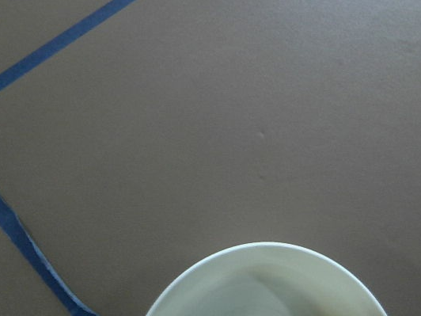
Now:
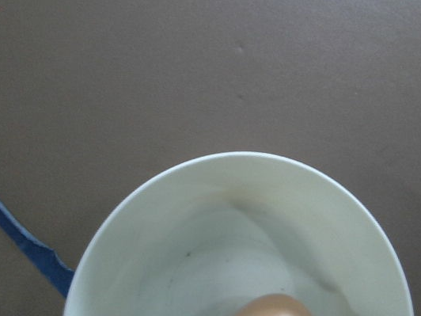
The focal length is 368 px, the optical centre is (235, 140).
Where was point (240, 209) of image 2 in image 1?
[261, 281]
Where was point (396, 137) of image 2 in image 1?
[398, 215]
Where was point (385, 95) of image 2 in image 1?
[388, 176]
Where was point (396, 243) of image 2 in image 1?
[398, 313]
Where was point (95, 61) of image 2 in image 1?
[137, 145]
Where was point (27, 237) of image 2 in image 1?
[77, 304]
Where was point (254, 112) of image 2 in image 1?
[273, 191]
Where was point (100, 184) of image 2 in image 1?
[141, 256]
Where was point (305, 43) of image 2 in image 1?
[317, 129]
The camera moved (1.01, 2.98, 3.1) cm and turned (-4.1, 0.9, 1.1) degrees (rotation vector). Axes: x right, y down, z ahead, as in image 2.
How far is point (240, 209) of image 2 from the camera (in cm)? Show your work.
Same point in image 1: (261, 281)
Lens distortion: small
Without the rotation = (261, 281) rotated by (4.1, -0.9, -1.1) degrees = (257, 251)
Disparity in y = 251 - 209 = 42 px
Pixels from centre = 251 - 140 = 111 px
Depth = (focal length × move down - pixels from centre × move ahead) / disparity = (368 × 2.98 - 111 × 3.1) / 42 = (1096.64 - 344.1) / 42 = 752.54 / 42 = 17.9 cm
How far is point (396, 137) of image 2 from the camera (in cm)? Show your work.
Same point in image 1: (398, 215)
Lens distortion: small
Without the rotation = (398, 215) rotated by (4.1, -0.9, -1.1) degrees = (390, 184)
Disparity in y = 184 - 137 = 47 px
Pixels from centre = 184 - 140 = 44 px
Depth = (focal length × move down - pixels from centre × move ahead) / disparity = (368 × 2.98 - 44 × 3.1) / 47 = (1096.64 - 136.4) / 47 = 960.24 / 47 = 20.4 cm
